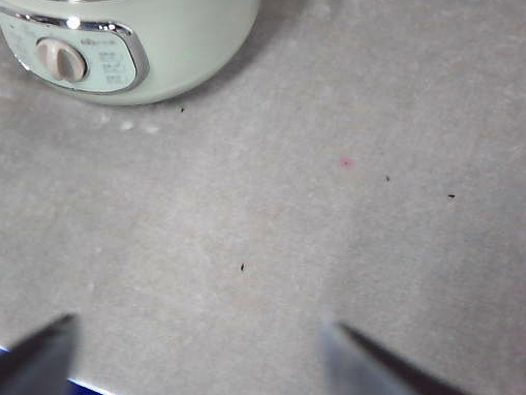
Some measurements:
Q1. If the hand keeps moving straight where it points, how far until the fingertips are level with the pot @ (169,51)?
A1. Roughly 28.2 cm.

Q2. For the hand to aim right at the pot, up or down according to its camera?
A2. That's a move up.

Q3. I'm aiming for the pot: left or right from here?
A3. left

